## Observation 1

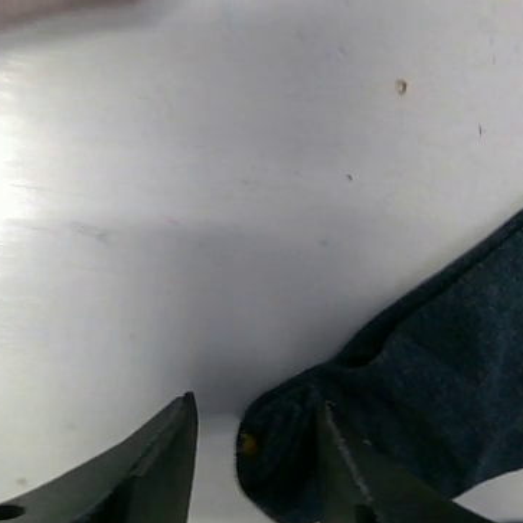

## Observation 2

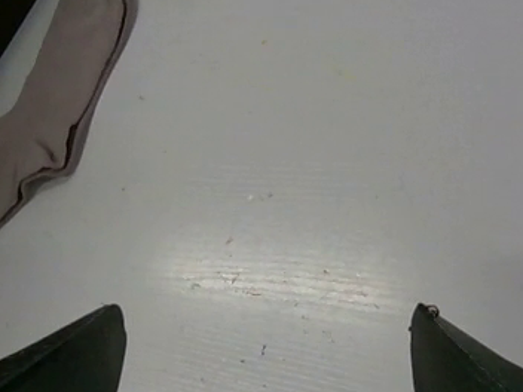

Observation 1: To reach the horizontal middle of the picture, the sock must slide left.
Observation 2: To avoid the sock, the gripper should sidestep right.
